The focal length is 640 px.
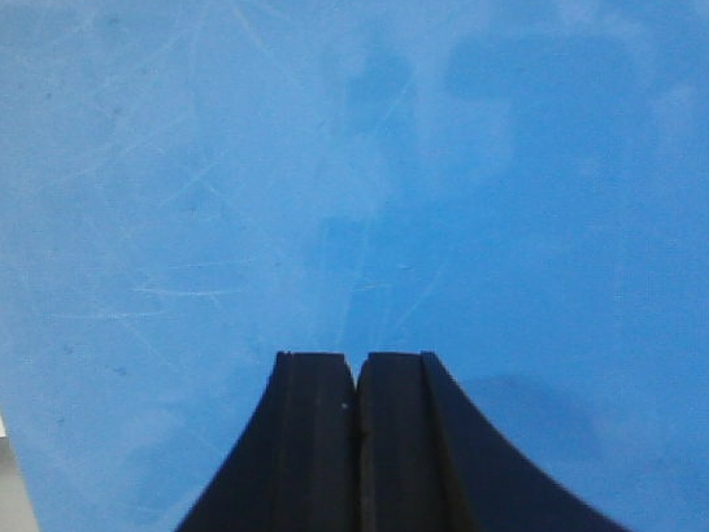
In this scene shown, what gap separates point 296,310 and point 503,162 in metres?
0.070

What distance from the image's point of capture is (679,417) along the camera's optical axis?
0.180 metres

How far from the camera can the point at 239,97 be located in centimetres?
16.7

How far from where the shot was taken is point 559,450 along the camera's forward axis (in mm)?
186

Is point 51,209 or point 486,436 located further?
point 51,209

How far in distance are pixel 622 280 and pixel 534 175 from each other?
37 millimetres

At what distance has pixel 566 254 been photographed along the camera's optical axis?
170 mm

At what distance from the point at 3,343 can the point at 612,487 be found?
0.185m

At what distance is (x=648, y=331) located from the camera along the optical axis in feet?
0.570

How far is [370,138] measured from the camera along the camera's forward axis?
6.57 inches

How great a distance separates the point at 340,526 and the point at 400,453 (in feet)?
0.052

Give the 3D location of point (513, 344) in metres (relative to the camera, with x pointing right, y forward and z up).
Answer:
(0.044, 0.178, -0.022)

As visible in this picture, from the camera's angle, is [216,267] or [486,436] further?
[216,267]

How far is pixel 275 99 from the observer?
16.6 cm

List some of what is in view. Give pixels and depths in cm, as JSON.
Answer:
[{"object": "scratched blue door", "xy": [330, 148], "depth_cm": 16.8}]

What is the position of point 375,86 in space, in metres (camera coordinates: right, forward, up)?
(0.005, 0.163, 0.047)

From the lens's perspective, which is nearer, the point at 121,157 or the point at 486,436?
the point at 486,436

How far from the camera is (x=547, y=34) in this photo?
0.155 metres
